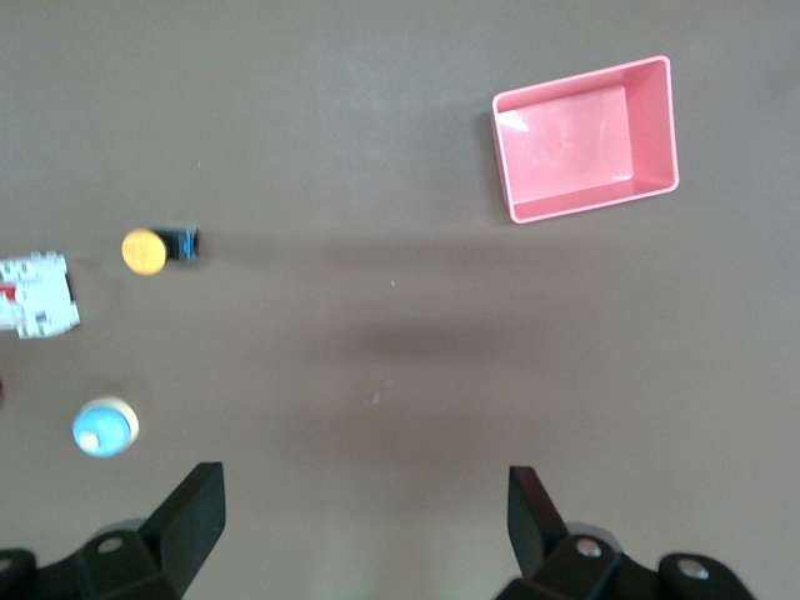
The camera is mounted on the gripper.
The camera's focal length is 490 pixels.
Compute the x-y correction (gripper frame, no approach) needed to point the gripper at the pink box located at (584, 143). 190 millimetres to the right; 178 millimetres up.
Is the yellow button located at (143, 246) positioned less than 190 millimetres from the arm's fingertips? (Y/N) N.
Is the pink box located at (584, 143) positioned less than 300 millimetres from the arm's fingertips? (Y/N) N.
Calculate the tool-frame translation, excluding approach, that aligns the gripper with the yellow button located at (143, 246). 221 millimetres to the left; 78 millimetres up.
